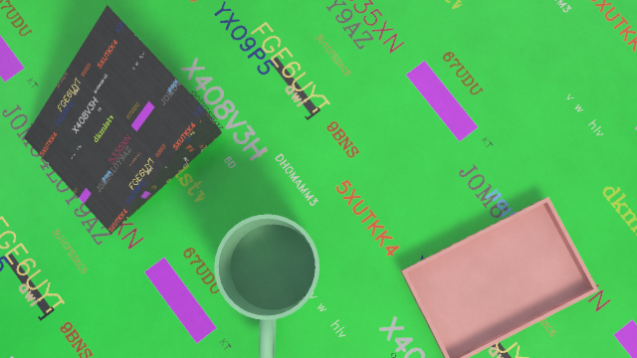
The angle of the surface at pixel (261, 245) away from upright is 90 deg.
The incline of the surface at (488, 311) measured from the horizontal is 0 deg.
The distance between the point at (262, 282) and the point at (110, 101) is 186 mm.
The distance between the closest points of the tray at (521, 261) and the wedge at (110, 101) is 186 mm.
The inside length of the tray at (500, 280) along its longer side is 128 mm.
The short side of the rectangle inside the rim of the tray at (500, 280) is 78 mm.
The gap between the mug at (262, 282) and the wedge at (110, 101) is 73 mm.
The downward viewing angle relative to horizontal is 83 deg.
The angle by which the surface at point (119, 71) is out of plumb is 55 deg.
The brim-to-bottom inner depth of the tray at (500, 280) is 12 mm.
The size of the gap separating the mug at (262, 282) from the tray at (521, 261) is 66 mm.
